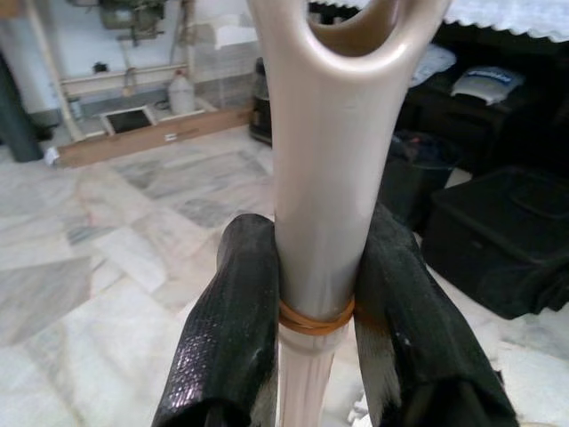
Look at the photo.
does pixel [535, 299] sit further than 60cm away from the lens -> Yes.
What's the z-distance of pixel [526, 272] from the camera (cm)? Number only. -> 92.0
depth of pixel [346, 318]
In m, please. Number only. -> 0.095
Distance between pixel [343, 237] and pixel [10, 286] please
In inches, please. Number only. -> 52.7
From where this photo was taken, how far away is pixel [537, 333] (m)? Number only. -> 1.008
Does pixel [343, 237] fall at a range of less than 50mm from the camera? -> No.
